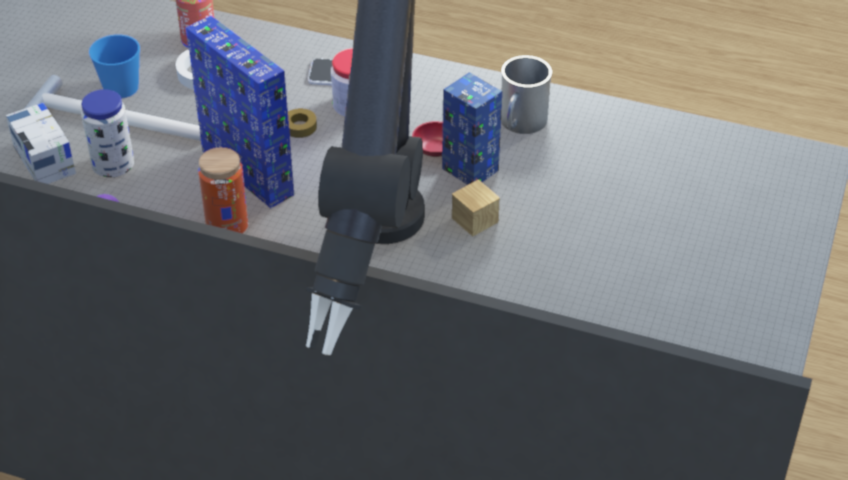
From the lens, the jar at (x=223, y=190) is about 239 cm away.
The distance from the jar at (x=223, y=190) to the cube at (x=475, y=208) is 40 cm.
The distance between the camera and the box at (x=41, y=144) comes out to 253 cm.
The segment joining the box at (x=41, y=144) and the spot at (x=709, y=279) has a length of 112 cm.
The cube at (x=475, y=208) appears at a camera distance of 244 cm.
